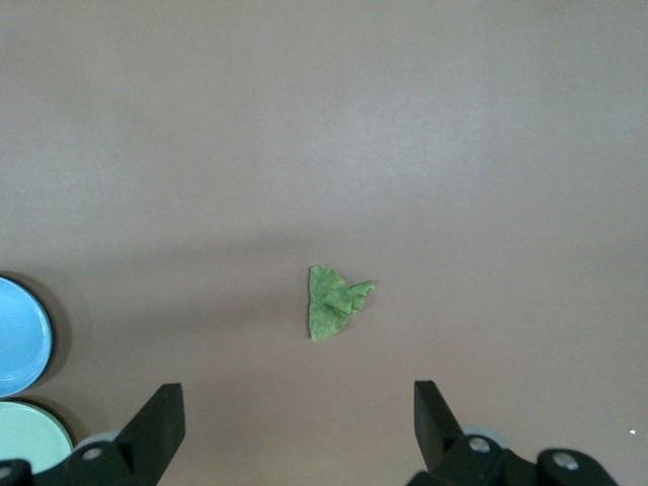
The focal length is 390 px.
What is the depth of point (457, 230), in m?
0.599
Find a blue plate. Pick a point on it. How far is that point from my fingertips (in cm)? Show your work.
Where the fingertips would meet: at (300, 387), depth ~ 16.4 cm
Blue plate: at (25, 329), depth ~ 60.3 cm
Forward = object depth - fingertip depth = 60.3 - 16.4 = 43.9 cm
Right of the fingertips ~ -45.6 cm
Down from the fingertips ~ 7.2 cm
Straight-line distance = sqrt(forward**2 + right**2 + down**2) = sqrt(43.9**2 + (-45.6)**2 + 7.2**2) = 63.7 cm
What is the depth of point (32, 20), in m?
0.554
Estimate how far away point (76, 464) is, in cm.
9.9
